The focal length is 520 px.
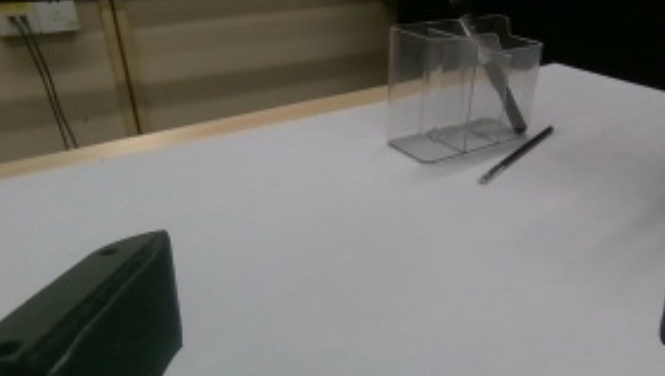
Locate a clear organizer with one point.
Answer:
(465, 86)

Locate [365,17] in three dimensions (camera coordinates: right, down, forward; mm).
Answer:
(121, -607, 1864)

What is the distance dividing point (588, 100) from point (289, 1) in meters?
1.289

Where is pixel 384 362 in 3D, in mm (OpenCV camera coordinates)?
(24, 80, 231)

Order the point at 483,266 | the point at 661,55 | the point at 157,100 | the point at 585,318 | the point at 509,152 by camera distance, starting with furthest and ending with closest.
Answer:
the point at 157,100, the point at 661,55, the point at 509,152, the point at 483,266, the point at 585,318

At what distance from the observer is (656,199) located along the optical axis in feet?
1.192

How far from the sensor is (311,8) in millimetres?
1731

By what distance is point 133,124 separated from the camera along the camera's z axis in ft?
5.084

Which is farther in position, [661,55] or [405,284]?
[661,55]

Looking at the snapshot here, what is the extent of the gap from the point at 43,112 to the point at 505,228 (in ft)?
4.522

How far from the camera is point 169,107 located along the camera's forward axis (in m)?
1.598

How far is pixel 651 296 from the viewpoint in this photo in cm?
26.6

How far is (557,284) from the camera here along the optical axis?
27.7cm

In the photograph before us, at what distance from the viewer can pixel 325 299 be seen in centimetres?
27.2

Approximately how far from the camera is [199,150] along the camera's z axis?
45.0cm

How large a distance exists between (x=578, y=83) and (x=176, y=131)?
47.8 centimetres

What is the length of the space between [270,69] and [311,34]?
186 millimetres

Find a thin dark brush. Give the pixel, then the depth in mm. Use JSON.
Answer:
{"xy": [517, 154], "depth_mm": 433}
